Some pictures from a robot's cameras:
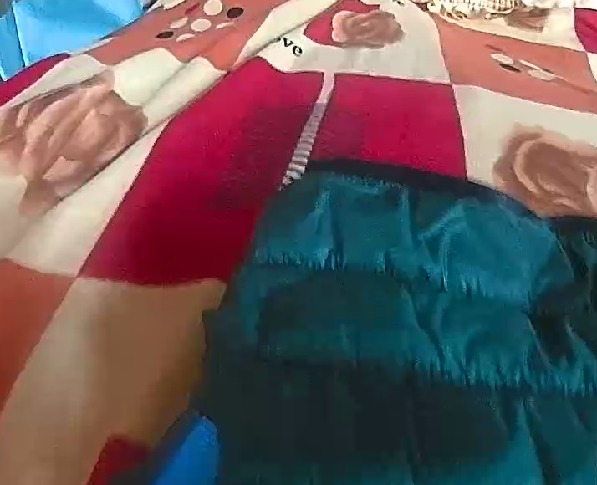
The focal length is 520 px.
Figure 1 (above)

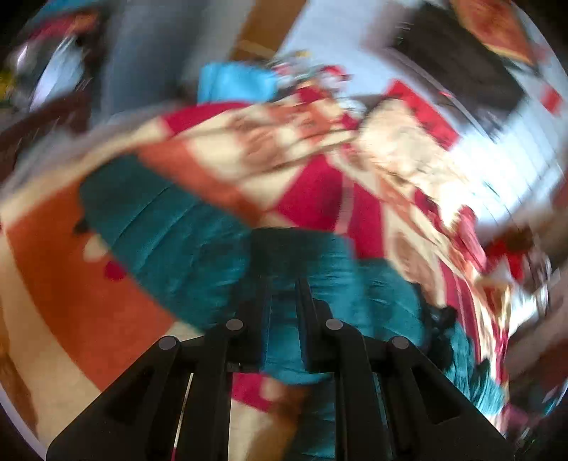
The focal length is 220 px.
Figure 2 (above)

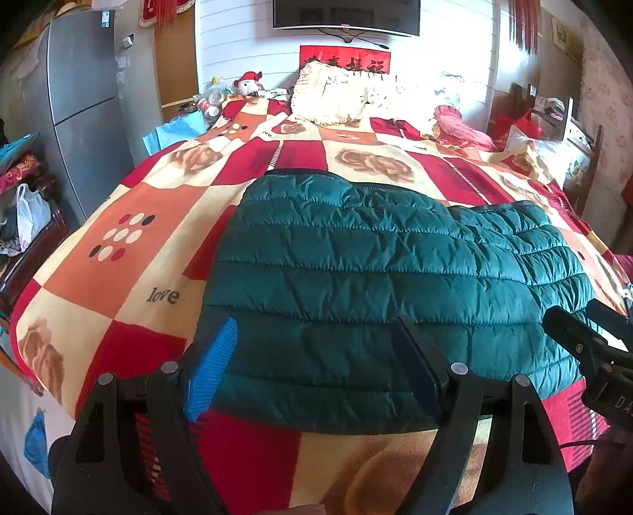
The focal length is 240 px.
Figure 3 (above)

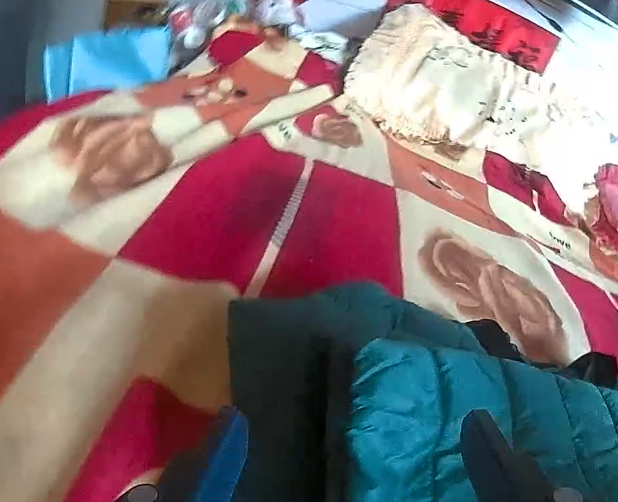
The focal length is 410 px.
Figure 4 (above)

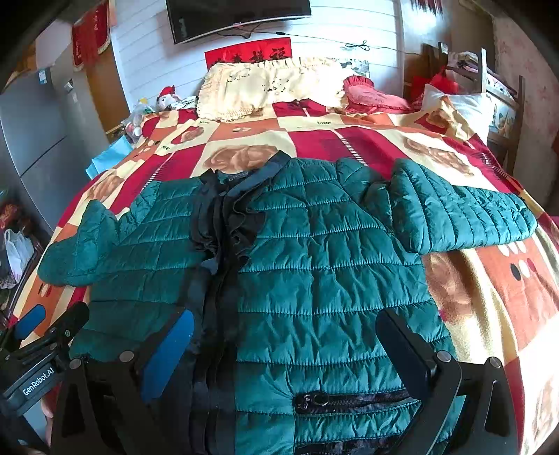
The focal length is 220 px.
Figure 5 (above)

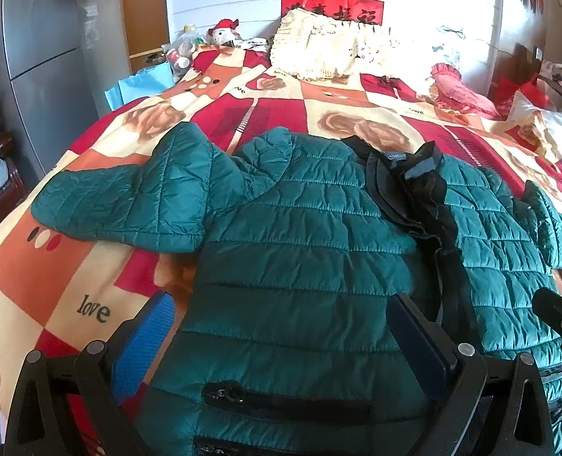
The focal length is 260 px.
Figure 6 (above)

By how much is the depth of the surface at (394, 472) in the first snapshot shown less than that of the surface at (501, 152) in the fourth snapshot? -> 78.9 cm
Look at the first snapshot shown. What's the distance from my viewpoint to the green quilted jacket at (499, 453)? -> 12.8 cm
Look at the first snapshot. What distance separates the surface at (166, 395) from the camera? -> 24.8 cm
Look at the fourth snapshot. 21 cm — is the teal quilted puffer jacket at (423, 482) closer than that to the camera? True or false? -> True
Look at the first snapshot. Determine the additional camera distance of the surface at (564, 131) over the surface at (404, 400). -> 28.7 cm
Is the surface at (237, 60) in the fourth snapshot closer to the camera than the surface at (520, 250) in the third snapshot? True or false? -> False
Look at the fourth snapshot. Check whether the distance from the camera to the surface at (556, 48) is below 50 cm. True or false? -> False
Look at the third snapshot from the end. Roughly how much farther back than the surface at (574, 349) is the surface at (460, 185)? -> 40.1 cm
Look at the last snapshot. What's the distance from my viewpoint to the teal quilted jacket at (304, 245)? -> 23.2 cm
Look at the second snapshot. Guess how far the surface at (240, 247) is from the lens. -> 25.1 cm
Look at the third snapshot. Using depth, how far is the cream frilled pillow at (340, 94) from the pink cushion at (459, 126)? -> 60.8 cm
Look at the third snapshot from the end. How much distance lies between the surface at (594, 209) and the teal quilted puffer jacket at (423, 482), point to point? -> 106.6 cm
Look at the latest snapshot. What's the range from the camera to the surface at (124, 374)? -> 6.1 cm
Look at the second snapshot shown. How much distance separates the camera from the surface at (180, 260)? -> 21.4 cm
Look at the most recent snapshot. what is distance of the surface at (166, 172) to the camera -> 25.5 cm
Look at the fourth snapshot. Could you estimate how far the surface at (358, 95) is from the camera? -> 88.8 cm
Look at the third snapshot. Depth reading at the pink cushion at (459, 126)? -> 91.2 cm
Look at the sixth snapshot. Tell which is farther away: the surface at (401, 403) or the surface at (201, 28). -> The surface at (201, 28)
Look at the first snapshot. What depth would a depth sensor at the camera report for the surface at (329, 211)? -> 19.5 cm
